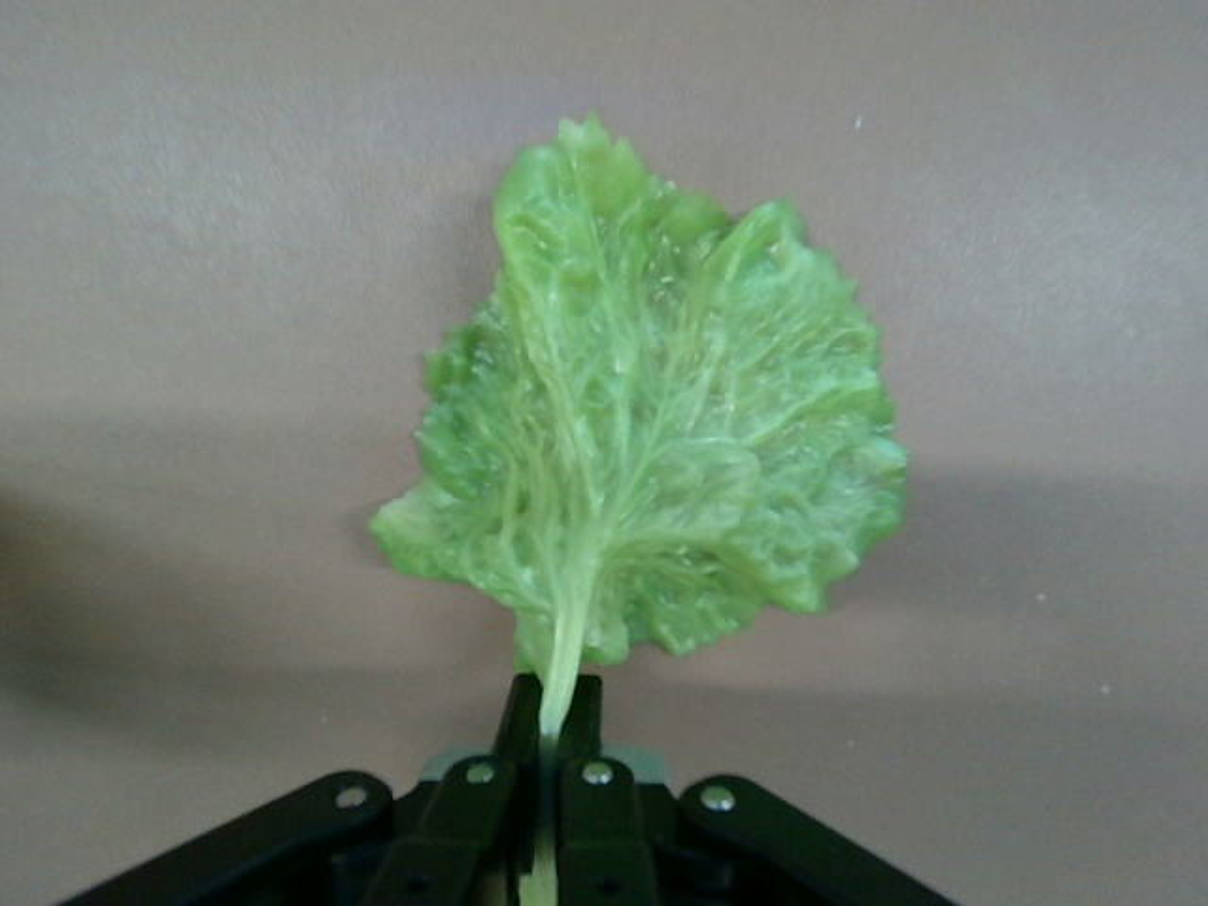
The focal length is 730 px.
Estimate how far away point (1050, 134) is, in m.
0.16
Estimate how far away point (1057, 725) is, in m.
0.18
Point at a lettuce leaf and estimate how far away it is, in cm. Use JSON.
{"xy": [661, 453], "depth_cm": 14.2}
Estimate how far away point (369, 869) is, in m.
0.11
